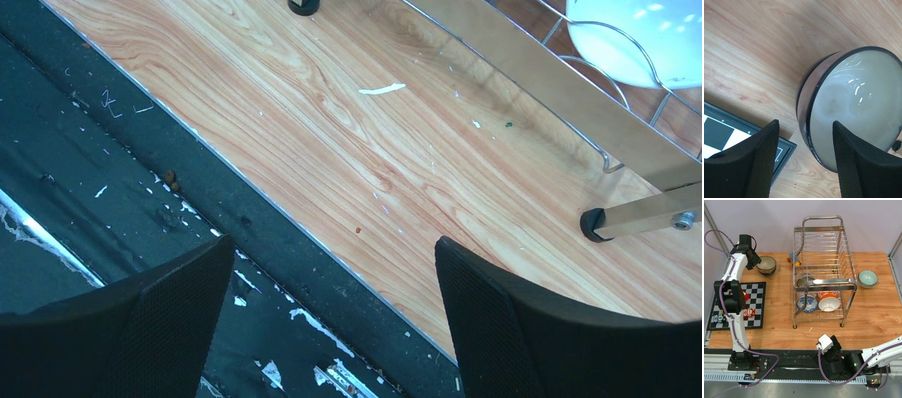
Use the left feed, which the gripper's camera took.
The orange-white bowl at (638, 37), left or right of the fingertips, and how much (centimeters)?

Right 19.0 cm

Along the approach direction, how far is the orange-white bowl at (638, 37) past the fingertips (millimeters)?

Roughly 142 mm

